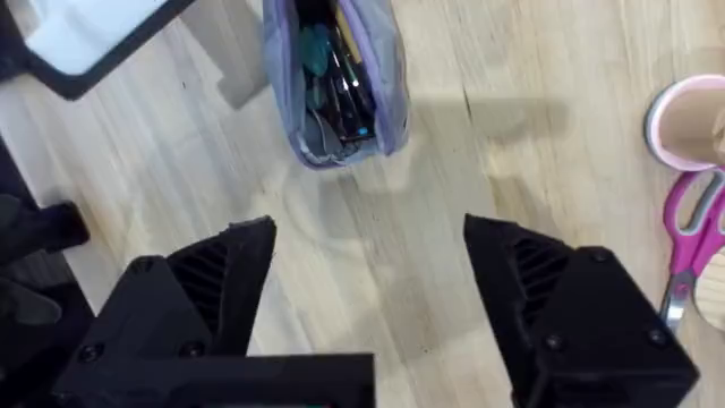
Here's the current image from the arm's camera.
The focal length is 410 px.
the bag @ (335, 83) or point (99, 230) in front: The bag @ (335, 83).
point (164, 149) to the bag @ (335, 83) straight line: 18.9cm.
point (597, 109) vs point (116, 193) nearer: Point (597, 109).
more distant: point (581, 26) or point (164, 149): Point (164, 149).
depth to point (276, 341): 45.0cm.
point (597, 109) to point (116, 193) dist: 46.9cm.
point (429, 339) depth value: 43.3cm.
